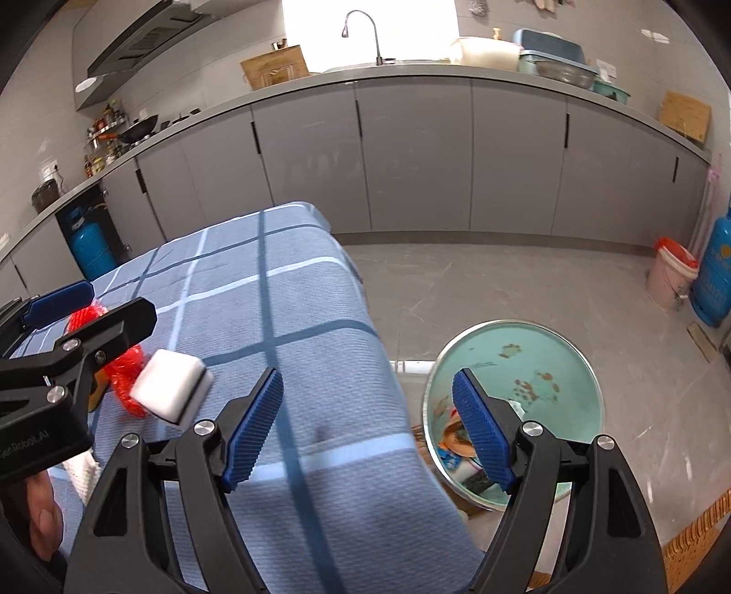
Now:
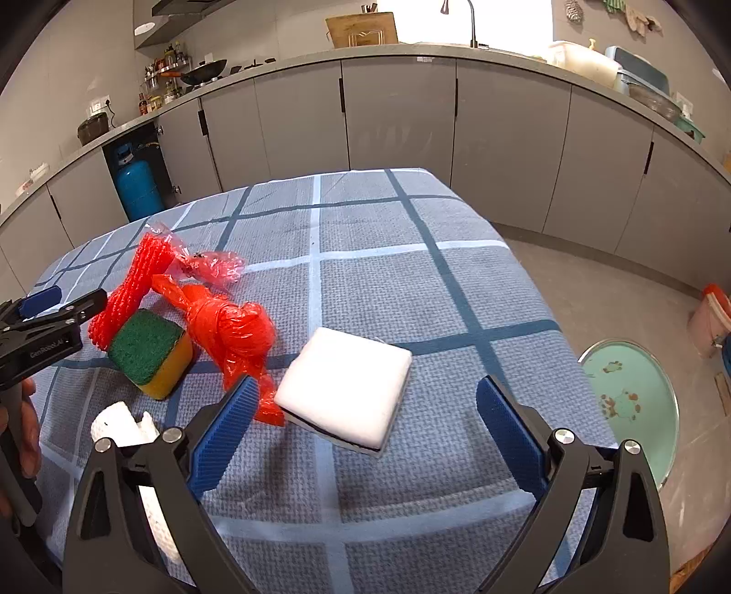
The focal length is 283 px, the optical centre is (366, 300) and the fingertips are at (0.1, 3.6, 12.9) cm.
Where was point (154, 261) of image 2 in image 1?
[81, 320]
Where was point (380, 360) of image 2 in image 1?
[179, 366]
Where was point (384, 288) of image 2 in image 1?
[218, 316]
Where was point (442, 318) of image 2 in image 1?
[248, 333]
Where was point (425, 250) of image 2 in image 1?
[256, 279]
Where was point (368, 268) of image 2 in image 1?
[212, 303]
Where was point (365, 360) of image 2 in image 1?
[172, 366]
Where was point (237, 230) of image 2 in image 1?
[143, 287]
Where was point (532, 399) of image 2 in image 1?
[296, 391]
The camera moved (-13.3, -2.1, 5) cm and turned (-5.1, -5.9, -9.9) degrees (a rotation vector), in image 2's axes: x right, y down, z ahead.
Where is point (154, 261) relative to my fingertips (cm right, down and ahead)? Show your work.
In image 1: (81, 320)
Lens distortion: too large to triangulate
Depth ≈ 18.2 cm
Right of the camera ≈ -17.4 cm
Down from the camera ≈ -3.2 cm
Offset = (right, down, depth) - fingertips = (-17.4, -3.2, 18.2) - (0.1, 3.6, 12.9) = (-17.5, -6.8, 5.3) cm
Is that point where the fingertips would close? no
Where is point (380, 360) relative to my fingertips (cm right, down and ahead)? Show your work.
In image 1: (179, 366)
Lens distortion: too large to triangulate
Depth ≈ 13.9 cm
Right of the camera = (x - centre x) × depth / focal length = (380 - 366) × 13.9 / 283 = 0.7 cm
Down from the camera = (y - centre y) × depth / focal length = (360 - 300) × 13.9 / 283 = 2.9 cm
Offset = (right, down, depth) - fingertips = (0.7, 2.9, 13.9) - (0.1, 3.6, 12.9) = (0.6, -0.7, 1.0) cm
Is that point where the fingertips would close? maybe
